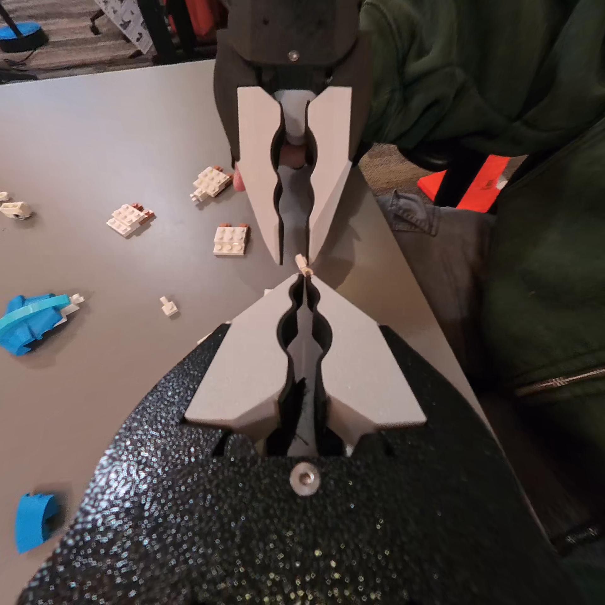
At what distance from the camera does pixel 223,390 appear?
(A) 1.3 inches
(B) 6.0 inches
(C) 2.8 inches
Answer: (C)
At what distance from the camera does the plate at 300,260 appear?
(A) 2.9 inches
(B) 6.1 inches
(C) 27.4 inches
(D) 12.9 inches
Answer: (B)
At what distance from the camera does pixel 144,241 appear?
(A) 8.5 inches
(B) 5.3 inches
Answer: (A)
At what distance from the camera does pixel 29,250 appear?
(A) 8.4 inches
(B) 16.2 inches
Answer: (A)
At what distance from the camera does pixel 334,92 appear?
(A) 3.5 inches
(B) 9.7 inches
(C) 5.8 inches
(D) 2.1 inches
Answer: (C)
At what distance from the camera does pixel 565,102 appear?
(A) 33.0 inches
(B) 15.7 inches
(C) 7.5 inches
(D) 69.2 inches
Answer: (C)
